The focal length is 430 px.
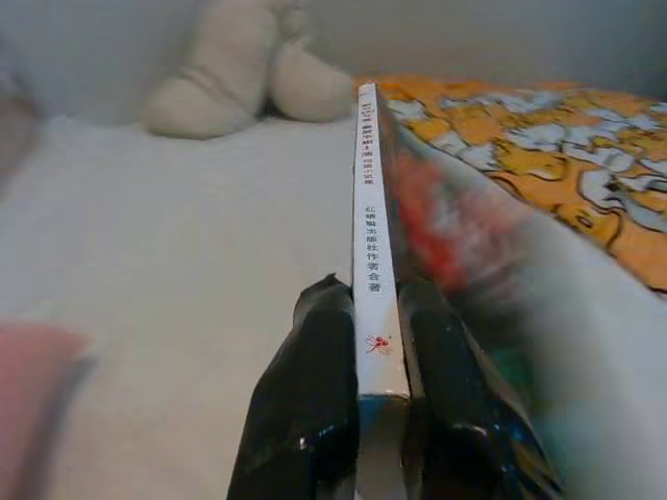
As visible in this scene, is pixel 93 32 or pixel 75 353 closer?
pixel 75 353

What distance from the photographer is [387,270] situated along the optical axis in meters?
0.097

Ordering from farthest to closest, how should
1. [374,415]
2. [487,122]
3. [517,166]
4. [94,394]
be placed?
[487,122] > [517,166] > [94,394] > [374,415]

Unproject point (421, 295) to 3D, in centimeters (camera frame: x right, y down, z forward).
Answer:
(1.7, 0.8, 8.4)

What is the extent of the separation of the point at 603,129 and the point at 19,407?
1088mm

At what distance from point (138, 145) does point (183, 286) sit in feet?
1.652

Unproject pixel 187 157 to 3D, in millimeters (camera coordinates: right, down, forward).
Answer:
(-277, -177, 791)

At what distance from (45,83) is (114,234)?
0.616 metres

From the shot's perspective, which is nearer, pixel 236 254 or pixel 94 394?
pixel 94 394

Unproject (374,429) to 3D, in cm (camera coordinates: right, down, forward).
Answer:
(0.6, 3.0, 7.2)

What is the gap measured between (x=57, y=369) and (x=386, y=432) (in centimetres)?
29.1

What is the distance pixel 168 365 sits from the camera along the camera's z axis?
0.368m

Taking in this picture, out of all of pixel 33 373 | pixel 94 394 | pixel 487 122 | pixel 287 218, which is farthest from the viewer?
pixel 487 122

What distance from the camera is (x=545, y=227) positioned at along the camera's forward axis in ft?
1.913

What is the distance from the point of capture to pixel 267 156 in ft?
2.614

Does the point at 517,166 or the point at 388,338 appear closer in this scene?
the point at 388,338

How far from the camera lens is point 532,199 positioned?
2.115ft

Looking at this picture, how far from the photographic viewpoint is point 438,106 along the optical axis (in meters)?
1.039

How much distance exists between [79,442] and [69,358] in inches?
2.38

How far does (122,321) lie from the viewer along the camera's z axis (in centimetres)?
41.3

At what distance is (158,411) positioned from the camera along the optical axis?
1.075 feet

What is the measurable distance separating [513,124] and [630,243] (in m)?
0.502

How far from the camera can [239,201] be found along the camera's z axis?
2.084 feet
